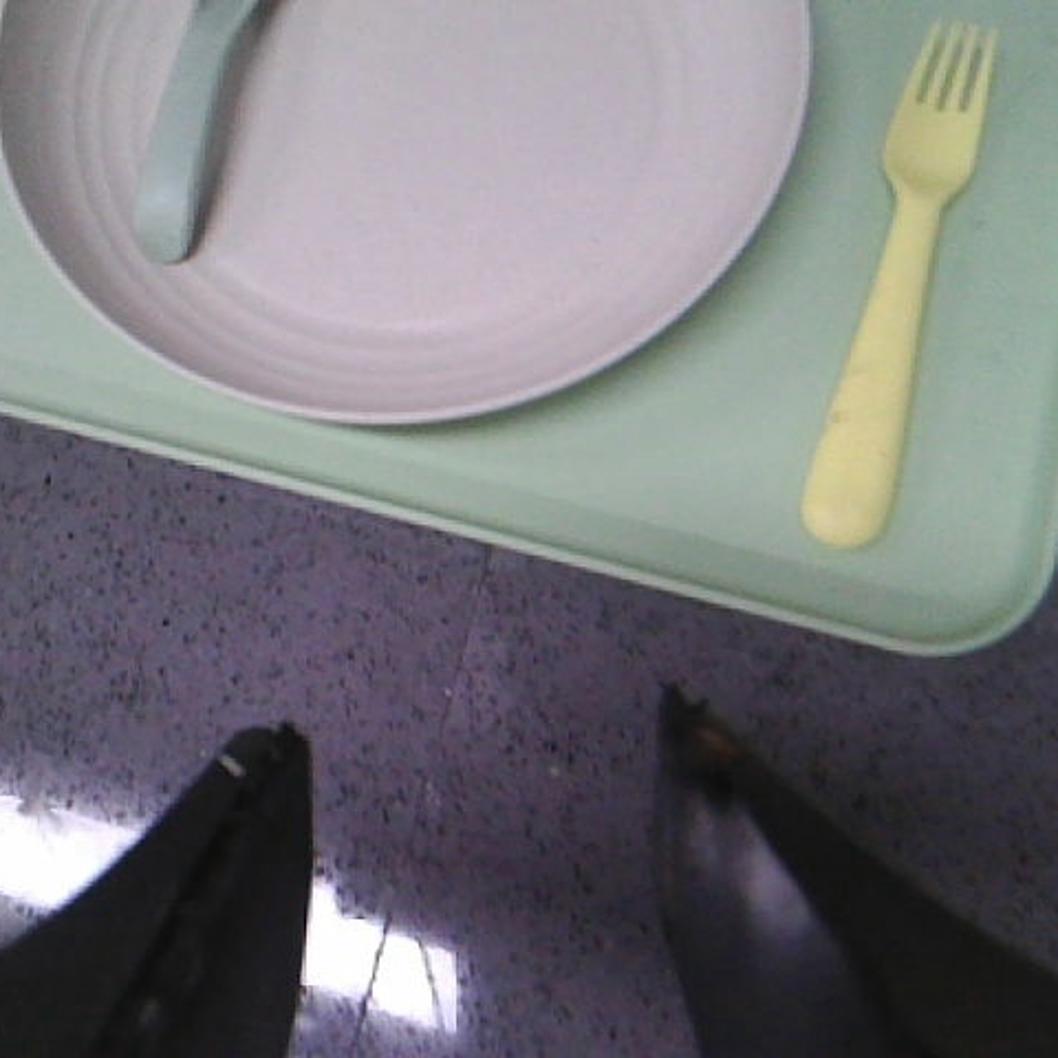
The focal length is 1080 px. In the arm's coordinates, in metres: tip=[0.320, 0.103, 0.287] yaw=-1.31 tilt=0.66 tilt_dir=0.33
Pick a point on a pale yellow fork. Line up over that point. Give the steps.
Pale yellow fork: at (935, 131)
Spot straight below the gripper: (521, 820)
Gap right in the picture ≈ 0.127 m
Gap up in the picture ≈ 0.190 m
Picture right, in the arm's axes = (cos(yaw), sin(yaw)) = (cos(-1.31), sin(-1.31)) = (0.258, -0.966)
Picture up, in the arm's axes = (-sin(yaw), cos(yaw)) = (0.966, 0.258)
Move = gap right * picture right + gap up * picture up = 0.127 * (0.258, -0.966) + 0.190 * (0.966, 0.258) = (0.216, -0.074) m
Target = tip + move = (0.320, 0.103) + (0.216, -0.074) = (0.536, 0.029) m
Length of the move = sqrt(0.216^2 + (-0.074)^2) = 0.228 m
Already lined up (within 0.02 m)? 0.228 >= 0.02, so no
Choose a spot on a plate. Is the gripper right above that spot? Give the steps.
Plate: at (474, 197)
Spot straight below the gripper: (521, 820)
Gap right in the picture ≈ -0.007 m
Gap up in the picture ≈ 0.177 m
Picture right, in the arm's axes = (cos(yaw), sin(yaw)) = (cos(-1.31), sin(-1.31)) = (0.258, -0.966)
Picture up, in the arm's axes = (-sin(yaw), cos(yaw)) = (0.966, 0.258)
Move = gap right * picture right + gap up * picture up = -0.007 * (0.258, -0.966) + 0.177 * (0.966, 0.258) = (0.169, 0.052) m
Target = tip + move = (0.320, 0.103) + (0.169, 0.052) = (0.489, 0.155) m
Length of the move = sqrt(0.169^2 + 0.052^2) = 0.177 m
Lined up (within 0.02 m)? 0.177 >= 0.02, so no
